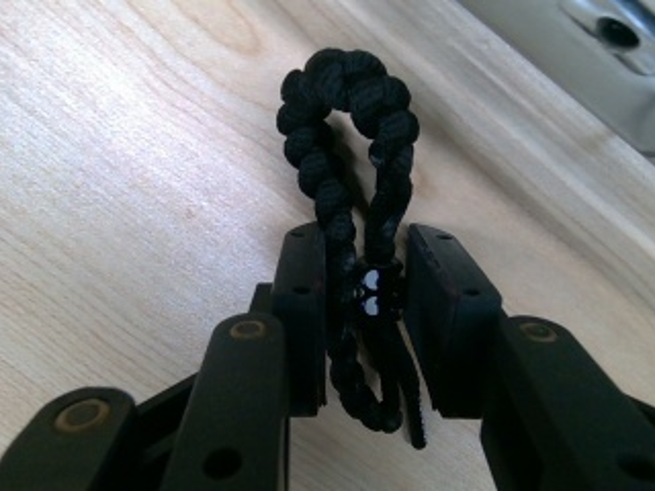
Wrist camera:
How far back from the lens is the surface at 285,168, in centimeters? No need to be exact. 10 centimeters
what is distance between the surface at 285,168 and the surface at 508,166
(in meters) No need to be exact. 0.05 meters
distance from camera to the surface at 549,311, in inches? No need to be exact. 4 inches
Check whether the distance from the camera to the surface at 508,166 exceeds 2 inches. yes
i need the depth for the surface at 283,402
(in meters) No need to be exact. 0.06 meters
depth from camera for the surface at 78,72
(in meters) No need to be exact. 0.10 meters
